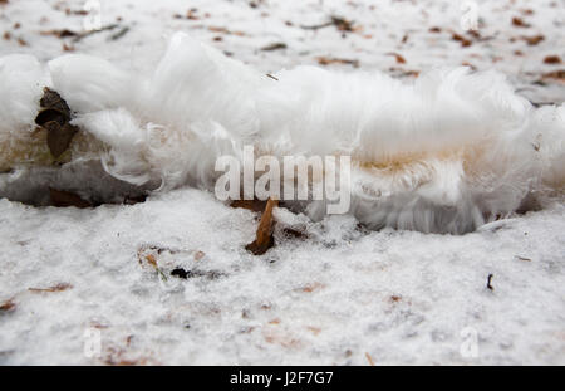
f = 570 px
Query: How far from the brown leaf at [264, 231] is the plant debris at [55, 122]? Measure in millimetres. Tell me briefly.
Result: Just about 121 millimetres.
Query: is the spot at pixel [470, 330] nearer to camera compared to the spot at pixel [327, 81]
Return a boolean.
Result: true
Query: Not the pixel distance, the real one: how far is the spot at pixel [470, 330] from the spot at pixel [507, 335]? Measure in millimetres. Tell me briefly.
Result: Somewhere around 15 millimetres.
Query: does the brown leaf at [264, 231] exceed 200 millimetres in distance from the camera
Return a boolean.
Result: true
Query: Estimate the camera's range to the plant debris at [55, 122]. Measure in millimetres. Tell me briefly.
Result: 294 millimetres or so.
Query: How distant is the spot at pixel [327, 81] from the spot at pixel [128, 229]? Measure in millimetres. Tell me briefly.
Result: Approximately 131 millimetres.
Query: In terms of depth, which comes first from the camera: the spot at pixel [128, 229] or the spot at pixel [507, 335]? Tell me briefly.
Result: The spot at pixel [507, 335], by the look of it.
